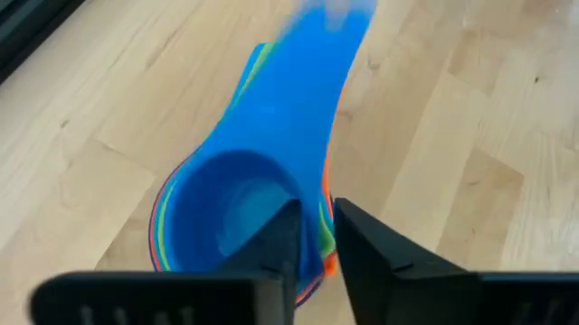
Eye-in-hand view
The spot at pixel (546, 236) lies at roughly 0.22 metres from the camera.
The distance between the lens and the spot at pixel (458, 160) is 0.22 metres.
The spot at pixel (14, 193) has a depth from the camera of 0.17 metres.
The spot at pixel (223, 67) has a depth from the camera of 0.20 metres.
The distance from the camera to the spot at pixel (226, 71) is 0.20 metres.
The z-distance from the camera to the spot at pixel (373, 89) is 0.22 metres.
From the lens, the spot at pixel (166, 13) is about 0.21 metres away.
